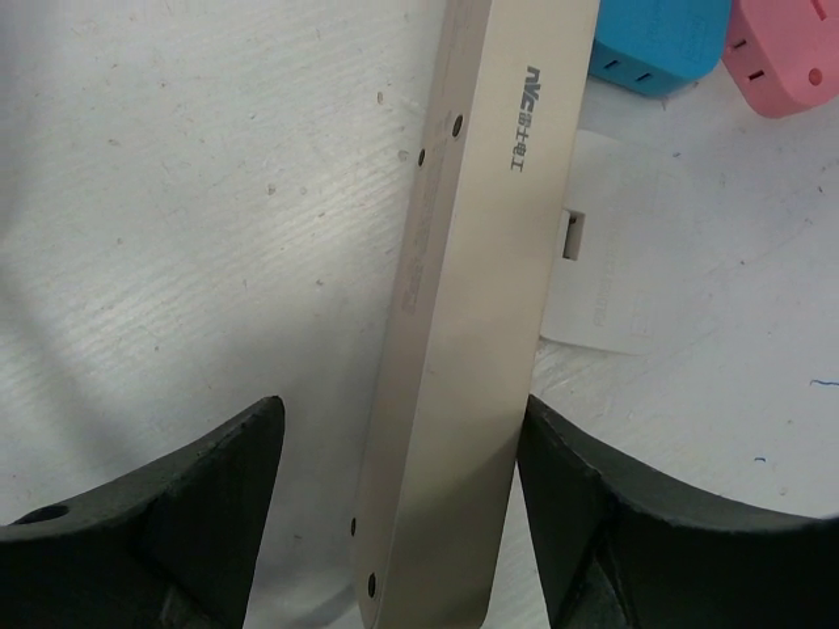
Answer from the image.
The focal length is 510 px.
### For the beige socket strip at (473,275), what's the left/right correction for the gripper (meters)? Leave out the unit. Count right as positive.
0.019

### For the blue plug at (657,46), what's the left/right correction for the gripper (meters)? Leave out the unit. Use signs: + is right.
0.080

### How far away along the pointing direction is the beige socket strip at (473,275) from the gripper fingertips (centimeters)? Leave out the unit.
0.5

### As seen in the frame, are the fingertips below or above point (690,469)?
above

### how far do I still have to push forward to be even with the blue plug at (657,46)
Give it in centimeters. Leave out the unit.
8.7

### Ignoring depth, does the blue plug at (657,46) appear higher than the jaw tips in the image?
yes

